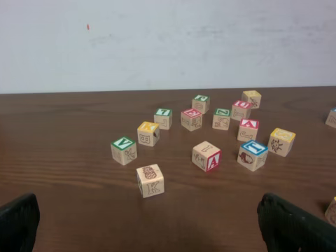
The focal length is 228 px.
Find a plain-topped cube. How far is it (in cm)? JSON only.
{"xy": [150, 179], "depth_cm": 29.4}
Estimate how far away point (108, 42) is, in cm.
57.0
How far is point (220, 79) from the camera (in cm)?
59.6
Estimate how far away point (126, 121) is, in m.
0.483
